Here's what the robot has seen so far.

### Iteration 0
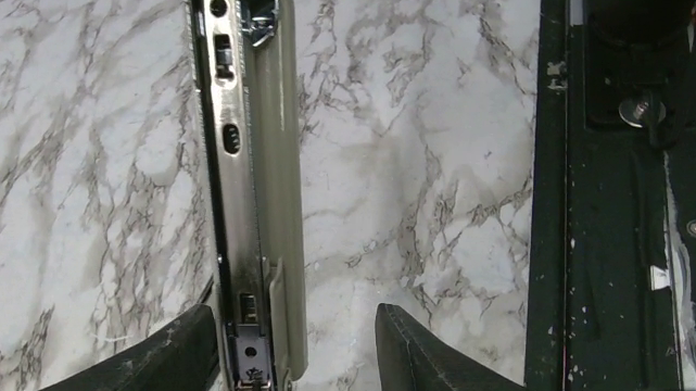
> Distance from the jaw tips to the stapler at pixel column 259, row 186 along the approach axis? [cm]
3.4

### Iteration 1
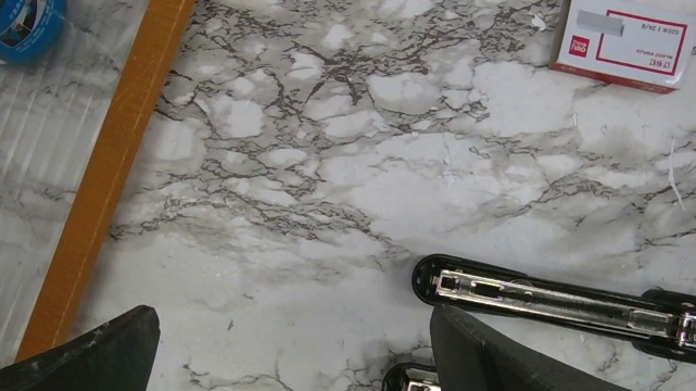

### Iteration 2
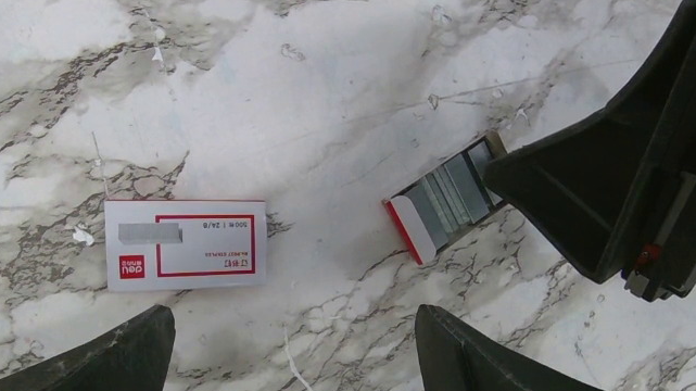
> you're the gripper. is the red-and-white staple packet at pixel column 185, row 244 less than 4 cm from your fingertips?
No

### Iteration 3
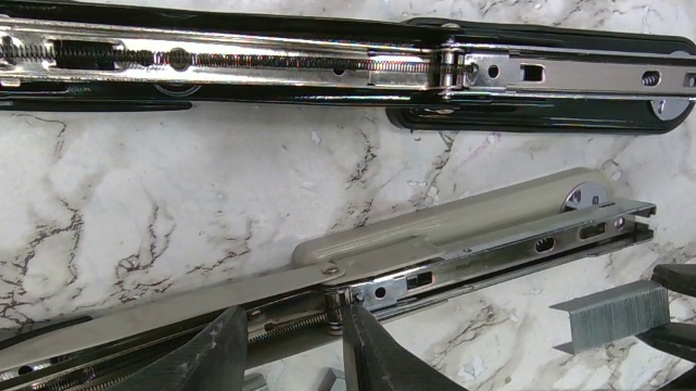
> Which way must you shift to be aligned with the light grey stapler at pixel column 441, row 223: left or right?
right
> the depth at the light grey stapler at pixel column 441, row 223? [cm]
18.2
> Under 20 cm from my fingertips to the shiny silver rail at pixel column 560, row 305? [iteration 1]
Yes
